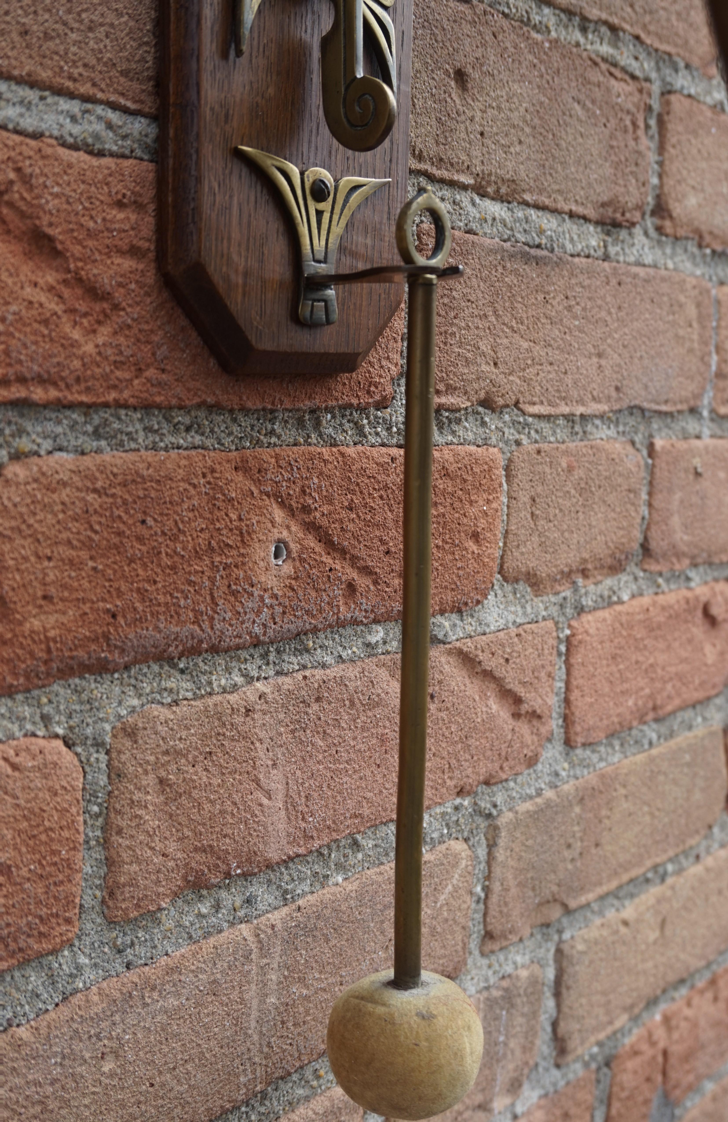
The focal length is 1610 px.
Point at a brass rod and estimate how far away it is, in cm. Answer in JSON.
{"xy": [416, 623], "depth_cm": 47.6}
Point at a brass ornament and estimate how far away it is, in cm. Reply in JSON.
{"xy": [314, 223], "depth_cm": 49.9}
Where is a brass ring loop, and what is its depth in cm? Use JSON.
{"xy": [407, 231], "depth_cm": 45.8}
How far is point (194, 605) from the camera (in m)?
0.506
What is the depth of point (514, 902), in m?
0.663
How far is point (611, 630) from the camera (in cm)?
70.3
